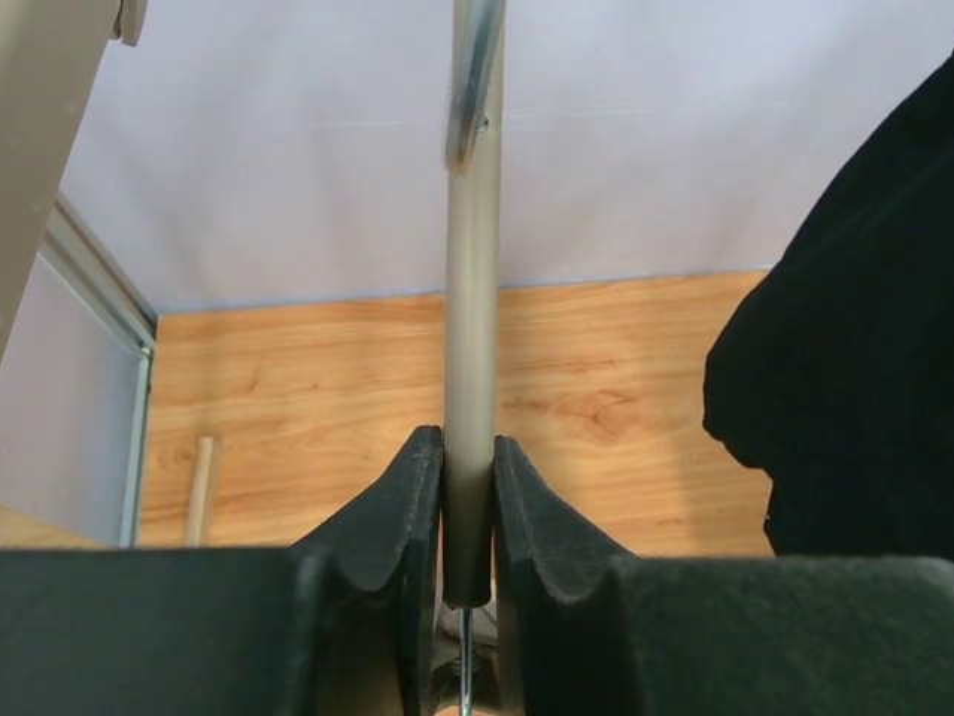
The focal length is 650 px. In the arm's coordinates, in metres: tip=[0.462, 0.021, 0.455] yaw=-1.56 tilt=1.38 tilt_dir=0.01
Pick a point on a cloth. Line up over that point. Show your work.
Cloth: at (899, 369)
Where the gripper would land: (471, 444)
Offset right in the picture ≈ 0.178 m
Offset up in the picture ≈ 0.073 m
Picture right, in the arm's axes = (cos(yaw), sin(yaw)) = (cos(-1.56), sin(-1.56)) = (0.011, -1.000)
Picture up, in the arm's axes = (-sin(yaw), cos(yaw)) = (1.000, 0.011)
Move = offset right · picture right + offset up · picture up = 0.178 · (0.011, -1.000) + 0.073 · (1.000, 0.011) = (0.075, -0.177) m
Target = tip + move = (0.462, 0.021) + (0.075, -0.177) = (0.537, -0.156) m
Length of the move = √(0.075² + (-0.177)²) = 0.192 m
Lined up before the move (within 0.02 m)? 0.192 ≥ 0.02, so no
